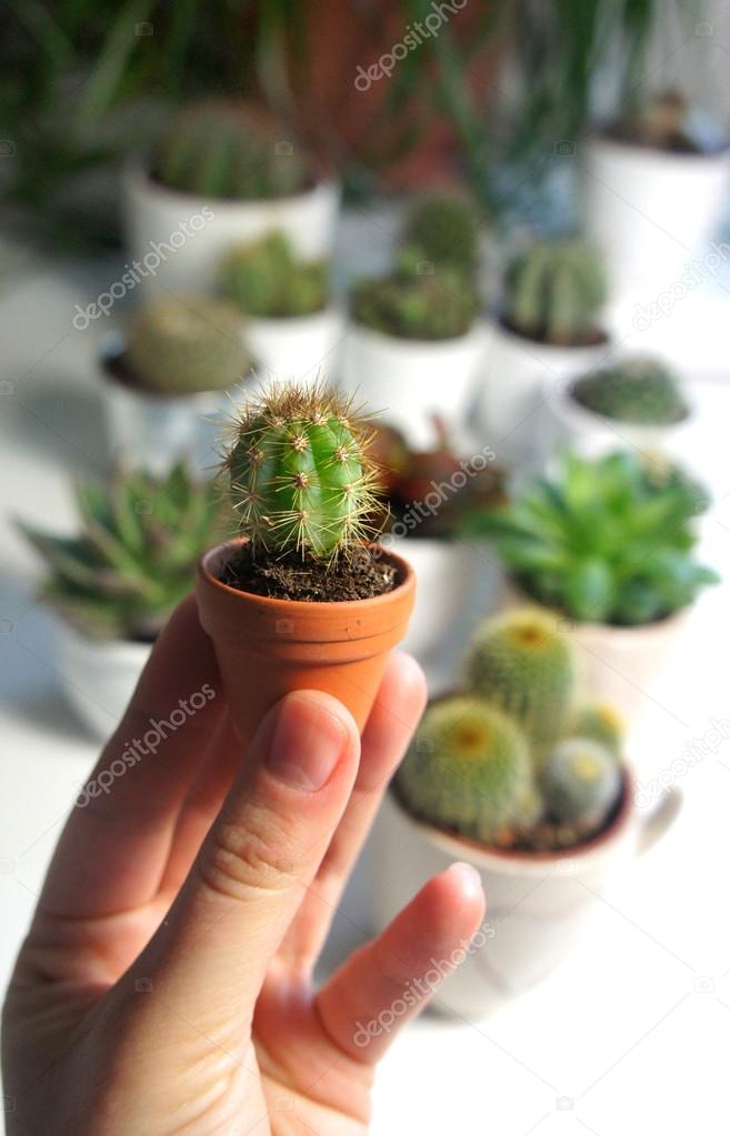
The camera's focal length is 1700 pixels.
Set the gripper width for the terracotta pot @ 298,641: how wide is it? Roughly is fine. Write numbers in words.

four centimetres

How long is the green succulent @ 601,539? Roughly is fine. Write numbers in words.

ten centimetres

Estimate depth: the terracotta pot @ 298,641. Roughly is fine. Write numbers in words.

thirty-seven centimetres

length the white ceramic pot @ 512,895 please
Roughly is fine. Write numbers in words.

ten centimetres

